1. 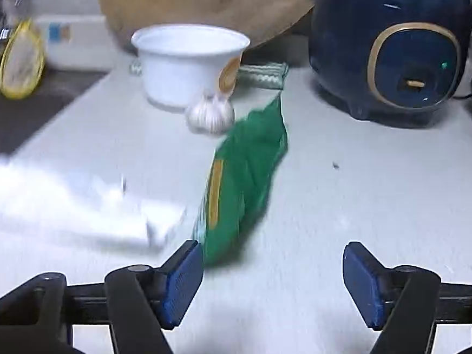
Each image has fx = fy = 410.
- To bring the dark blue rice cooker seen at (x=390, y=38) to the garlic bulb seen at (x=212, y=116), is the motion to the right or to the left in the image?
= left
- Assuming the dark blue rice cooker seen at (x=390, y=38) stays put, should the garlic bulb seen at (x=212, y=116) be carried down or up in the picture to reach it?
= up
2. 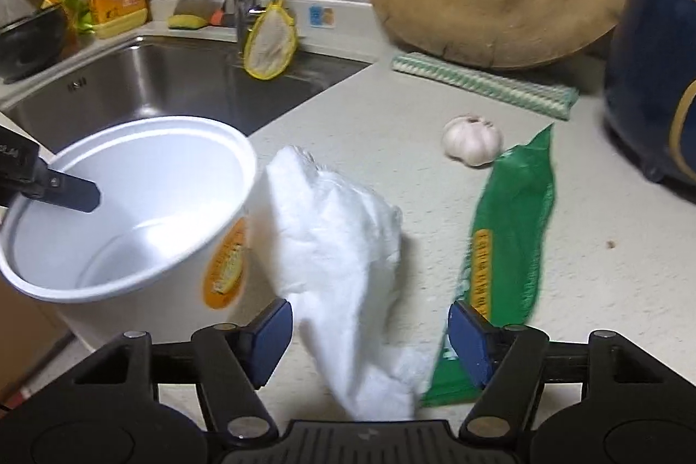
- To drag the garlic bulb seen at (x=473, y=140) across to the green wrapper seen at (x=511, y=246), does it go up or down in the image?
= down
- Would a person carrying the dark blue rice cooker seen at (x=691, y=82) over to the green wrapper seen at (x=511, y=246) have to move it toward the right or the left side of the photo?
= left
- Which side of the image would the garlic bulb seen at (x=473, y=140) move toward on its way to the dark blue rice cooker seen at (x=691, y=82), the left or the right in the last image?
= right
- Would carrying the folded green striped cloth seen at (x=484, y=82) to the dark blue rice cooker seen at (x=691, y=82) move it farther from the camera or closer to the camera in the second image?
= closer
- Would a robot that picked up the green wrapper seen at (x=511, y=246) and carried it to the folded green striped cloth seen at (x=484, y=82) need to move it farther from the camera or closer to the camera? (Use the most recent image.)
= farther
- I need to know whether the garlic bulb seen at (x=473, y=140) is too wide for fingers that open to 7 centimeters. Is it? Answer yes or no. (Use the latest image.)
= No
